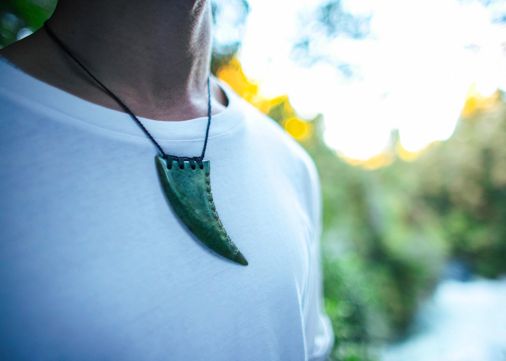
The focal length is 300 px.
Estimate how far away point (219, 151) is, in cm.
26.1
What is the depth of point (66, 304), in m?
0.171
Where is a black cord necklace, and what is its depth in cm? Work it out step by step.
Location: (183, 182)
Edges: (45, 22), (244, 265)
Size in the image = √((244 − 45)² + (265 − 22)²) = 314 px
Physical size ≈ 23.0 cm
Distance from the camera = focal length × physical size / size in the image = 300 × 23.0 / 314 = 22.0 cm
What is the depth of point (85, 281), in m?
0.177
